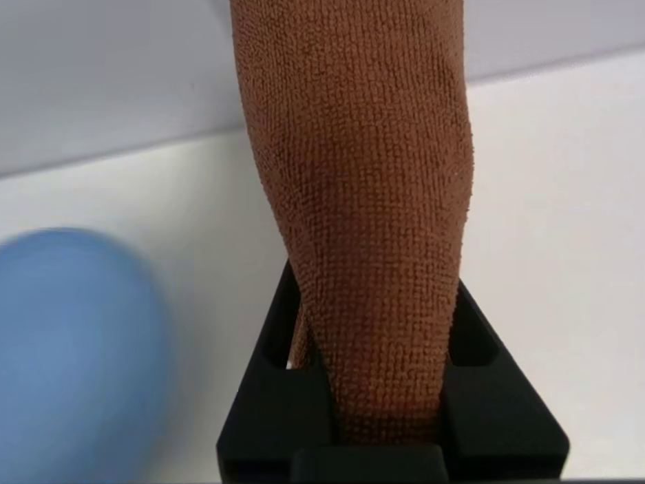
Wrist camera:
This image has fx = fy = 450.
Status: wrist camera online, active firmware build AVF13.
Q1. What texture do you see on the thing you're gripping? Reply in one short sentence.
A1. It has a nubby weave with fine rows of small loops.

Q2. As seen in the photo, which lies farther from the camera: the brown towel near 361,201 or point 480,299?
A2. point 480,299

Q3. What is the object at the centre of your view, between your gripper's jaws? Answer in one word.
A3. Towel

Q4. Let me know the depth of point 14,286.
A4. ~33.1 cm

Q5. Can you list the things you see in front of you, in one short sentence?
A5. I see a brown towel in my black gripper and a blurry blue rounded object on a white surface.

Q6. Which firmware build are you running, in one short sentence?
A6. I am running firmware build AVF13.

Q7. I'm trying to figure out if point 383,372 or point 134,124 is closer to the camera. Which?
A7. point 383,372

